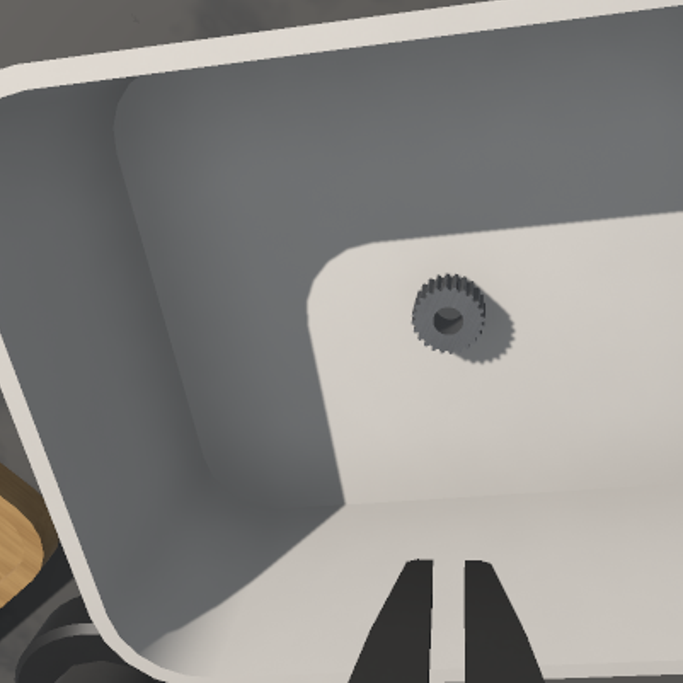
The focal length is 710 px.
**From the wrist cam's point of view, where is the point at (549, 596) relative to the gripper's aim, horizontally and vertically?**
right: 3.1 centimeters / down: 8.9 centimeters

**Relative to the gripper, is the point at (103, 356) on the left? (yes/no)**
yes

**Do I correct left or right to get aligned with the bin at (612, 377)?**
right

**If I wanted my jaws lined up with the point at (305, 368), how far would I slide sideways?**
left: 5.3 centimeters

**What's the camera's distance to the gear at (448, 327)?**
24.1 centimeters

